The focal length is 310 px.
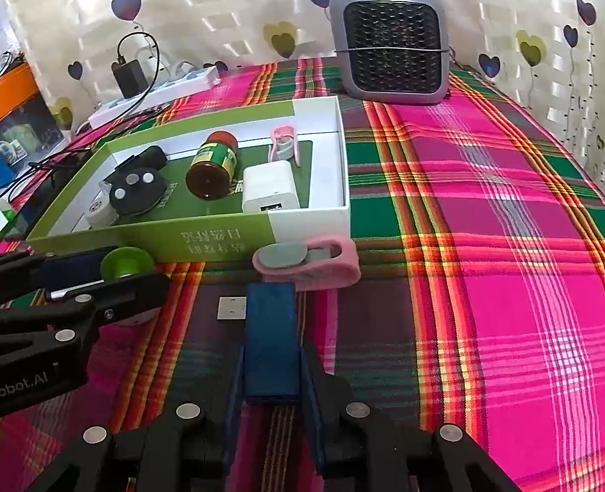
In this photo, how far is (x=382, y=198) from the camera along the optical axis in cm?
19.1

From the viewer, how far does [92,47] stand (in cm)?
42.6

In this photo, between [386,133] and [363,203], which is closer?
[363,203]

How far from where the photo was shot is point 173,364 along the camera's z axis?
0.131 metres

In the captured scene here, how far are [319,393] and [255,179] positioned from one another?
13.7 centimetres

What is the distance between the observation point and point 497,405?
0.322 feet

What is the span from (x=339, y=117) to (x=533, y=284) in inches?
6.49

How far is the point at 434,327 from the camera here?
0.421 ft

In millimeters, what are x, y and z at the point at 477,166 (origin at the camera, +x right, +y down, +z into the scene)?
(137, -64, 207)

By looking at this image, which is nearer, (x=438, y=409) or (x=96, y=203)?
(x=438, y=409)

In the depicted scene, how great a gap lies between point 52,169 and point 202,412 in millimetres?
450

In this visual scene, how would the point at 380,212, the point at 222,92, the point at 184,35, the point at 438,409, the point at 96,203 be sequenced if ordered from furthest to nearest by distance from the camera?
the point at 184,35
the point at 222,92
the point at 96,203
the point at 380,212
the point at 438,409

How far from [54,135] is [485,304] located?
29.06 inches

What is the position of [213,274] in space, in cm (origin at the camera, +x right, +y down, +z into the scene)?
(-5.0, 1.6, 16.7)

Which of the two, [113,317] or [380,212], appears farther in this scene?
[380,212]

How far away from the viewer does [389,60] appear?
0.255m

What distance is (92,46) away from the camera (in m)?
0.424

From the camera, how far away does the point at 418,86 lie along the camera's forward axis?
0.269 m

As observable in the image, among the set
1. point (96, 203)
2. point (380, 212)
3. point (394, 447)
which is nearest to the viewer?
point (394, 447)

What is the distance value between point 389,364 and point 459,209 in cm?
11.1

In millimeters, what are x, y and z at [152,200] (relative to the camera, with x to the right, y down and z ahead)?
(-113, -37, 214)

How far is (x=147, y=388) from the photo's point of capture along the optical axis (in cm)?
12.3

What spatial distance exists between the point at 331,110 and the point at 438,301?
178 mm
